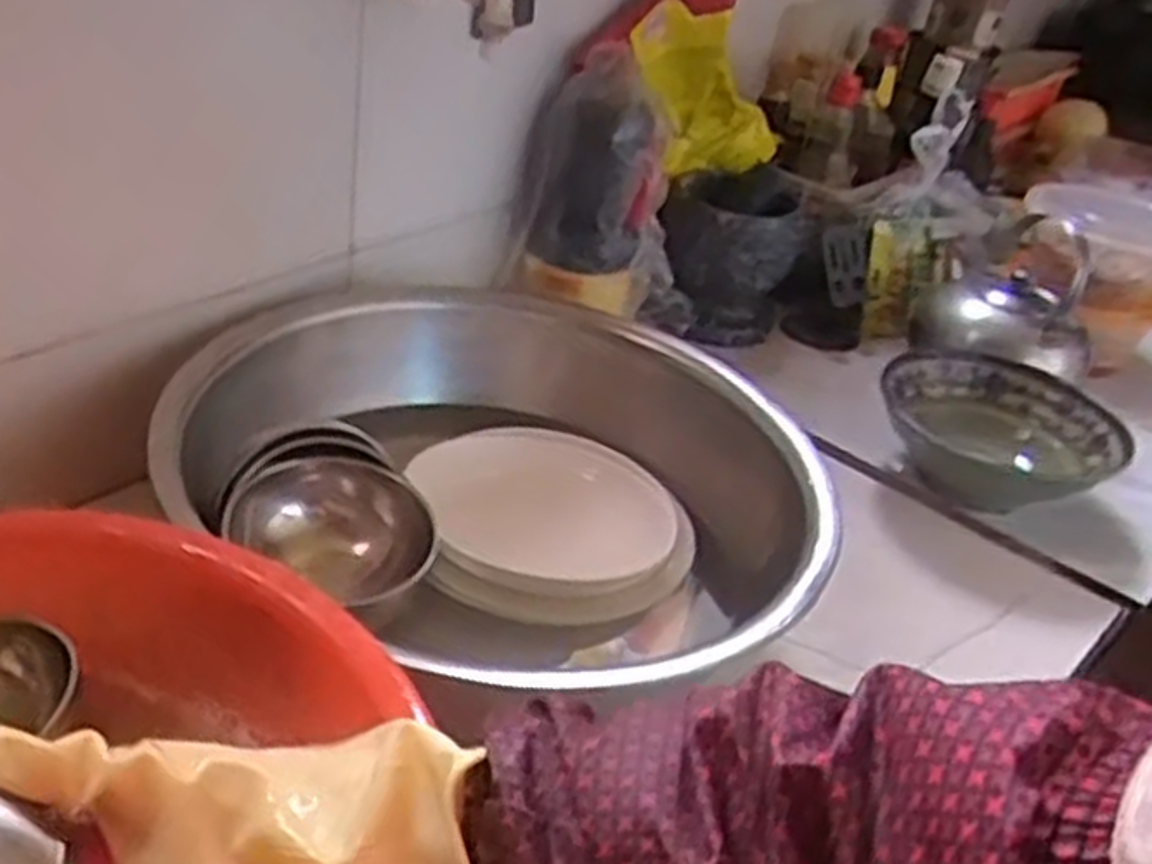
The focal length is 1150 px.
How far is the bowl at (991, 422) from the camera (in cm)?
98.6
